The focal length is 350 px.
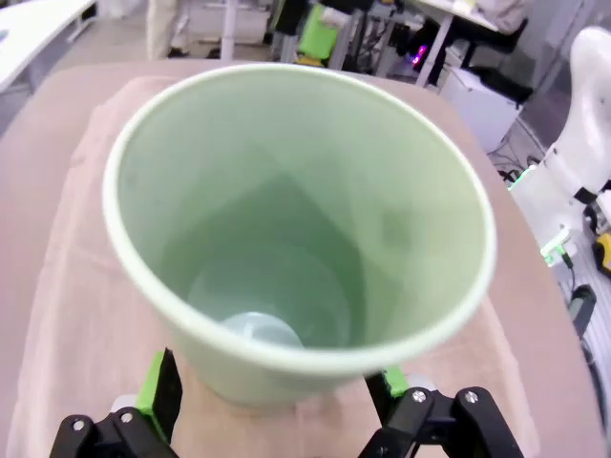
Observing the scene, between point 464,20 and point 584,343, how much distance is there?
2079 mm

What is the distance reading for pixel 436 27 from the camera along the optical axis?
184.2cm

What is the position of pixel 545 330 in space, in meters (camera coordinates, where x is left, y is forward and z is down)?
(-0.238, 0.265, 0.091)

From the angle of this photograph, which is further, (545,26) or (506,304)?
(545,26)

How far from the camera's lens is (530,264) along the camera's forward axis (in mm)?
311

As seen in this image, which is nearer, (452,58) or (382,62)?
(382,62)

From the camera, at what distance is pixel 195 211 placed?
12.2 cm

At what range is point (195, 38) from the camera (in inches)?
89.99

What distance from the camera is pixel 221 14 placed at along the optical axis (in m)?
2.70

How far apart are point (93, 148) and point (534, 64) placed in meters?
3.61

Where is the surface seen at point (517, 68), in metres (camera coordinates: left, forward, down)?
(-2.149, 2.627, -1.644)

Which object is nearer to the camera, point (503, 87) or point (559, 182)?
point (559, 182)

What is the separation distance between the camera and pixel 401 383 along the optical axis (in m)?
0.10

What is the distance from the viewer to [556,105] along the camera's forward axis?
2416mm

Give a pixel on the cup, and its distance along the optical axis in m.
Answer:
(295, 239), 0.143 m

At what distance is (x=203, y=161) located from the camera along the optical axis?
0.11 meters

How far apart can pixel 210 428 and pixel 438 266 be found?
6.04 inches

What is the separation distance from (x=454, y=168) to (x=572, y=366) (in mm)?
311
